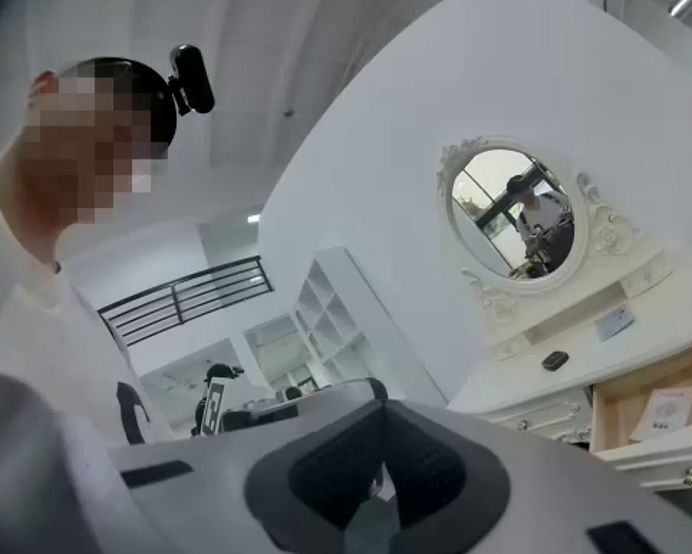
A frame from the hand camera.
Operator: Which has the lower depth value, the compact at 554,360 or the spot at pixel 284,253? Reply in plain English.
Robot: The compact at 554,360 is nearer the lens.
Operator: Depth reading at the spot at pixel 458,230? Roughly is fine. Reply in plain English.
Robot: It's about 3 feet away.
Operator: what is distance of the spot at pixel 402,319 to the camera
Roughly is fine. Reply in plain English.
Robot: 4 feet.
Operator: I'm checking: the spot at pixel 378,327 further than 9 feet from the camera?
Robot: no
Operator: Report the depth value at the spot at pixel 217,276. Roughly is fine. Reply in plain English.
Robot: Depth: 12 feet.
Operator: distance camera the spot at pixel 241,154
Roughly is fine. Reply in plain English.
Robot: I'd say 13 feet.
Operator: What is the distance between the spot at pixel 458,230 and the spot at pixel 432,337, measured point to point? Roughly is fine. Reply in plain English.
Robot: Roughly 2 feet.
